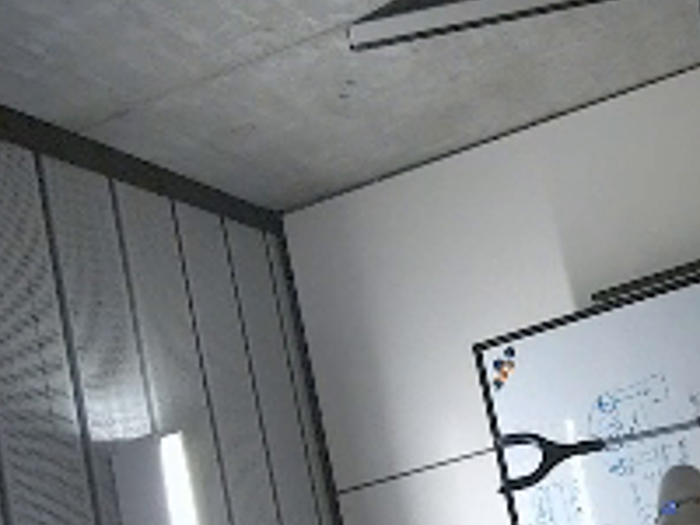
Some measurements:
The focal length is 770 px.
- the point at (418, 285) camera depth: 2.6 meters
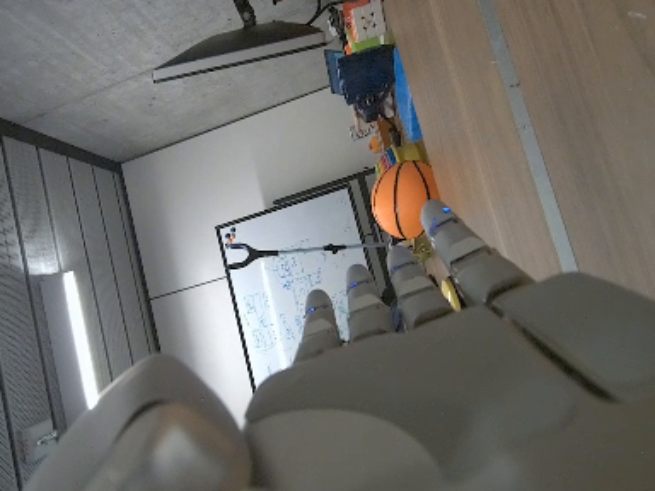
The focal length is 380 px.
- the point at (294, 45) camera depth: 0.8 meters
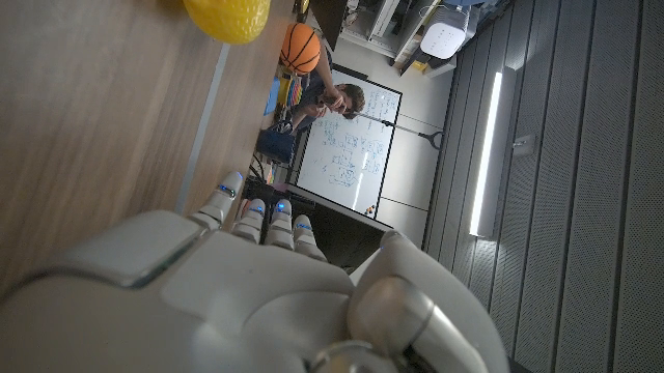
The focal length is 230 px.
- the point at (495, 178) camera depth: 1.7 meters
